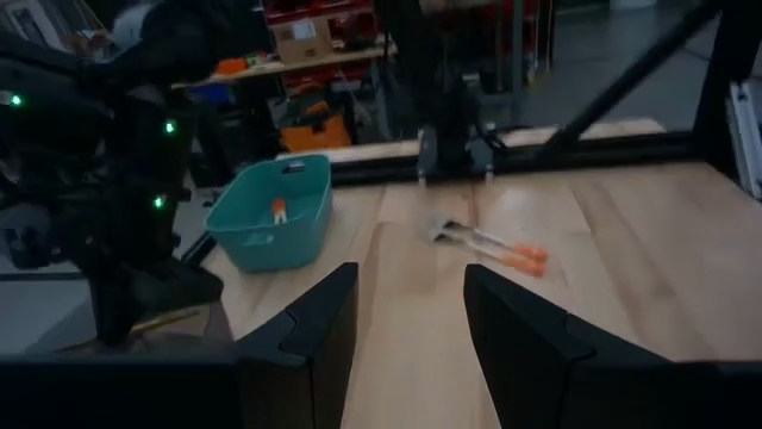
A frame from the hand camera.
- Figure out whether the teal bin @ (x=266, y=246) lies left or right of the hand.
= left
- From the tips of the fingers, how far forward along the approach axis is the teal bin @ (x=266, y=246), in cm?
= 33.7
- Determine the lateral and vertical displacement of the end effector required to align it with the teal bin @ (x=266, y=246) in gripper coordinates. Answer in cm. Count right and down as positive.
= (-15.6, 13.9)
